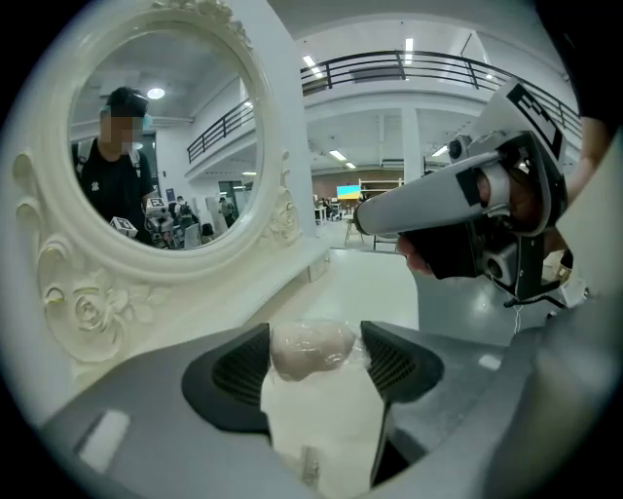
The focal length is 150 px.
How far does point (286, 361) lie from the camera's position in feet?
0.245

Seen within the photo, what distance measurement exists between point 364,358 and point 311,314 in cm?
27.2

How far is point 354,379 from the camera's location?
0.184 metres

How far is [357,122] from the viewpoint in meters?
2.251

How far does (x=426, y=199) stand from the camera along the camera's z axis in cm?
6.5

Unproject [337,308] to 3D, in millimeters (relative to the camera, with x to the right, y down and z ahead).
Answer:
(58, 140, 343)

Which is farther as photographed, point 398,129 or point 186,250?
point 398,129

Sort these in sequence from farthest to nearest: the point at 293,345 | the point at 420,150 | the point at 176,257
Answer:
the point at 420,150 → the point at 176,257 → the point at 293,345

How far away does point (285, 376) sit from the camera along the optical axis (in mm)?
74

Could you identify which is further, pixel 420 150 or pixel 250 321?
pixel 420 150

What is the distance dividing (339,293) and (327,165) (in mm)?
4763

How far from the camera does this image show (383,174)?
4178 mm

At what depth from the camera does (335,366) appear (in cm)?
7.3

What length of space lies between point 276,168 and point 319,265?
331mm

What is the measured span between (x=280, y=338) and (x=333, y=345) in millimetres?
32

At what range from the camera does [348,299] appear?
36.9 cm

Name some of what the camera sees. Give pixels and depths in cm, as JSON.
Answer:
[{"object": "sponge", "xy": [312, 350], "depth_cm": 7.6}]

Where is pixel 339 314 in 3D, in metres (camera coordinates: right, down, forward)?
(0.060, 0.147, 0.324)
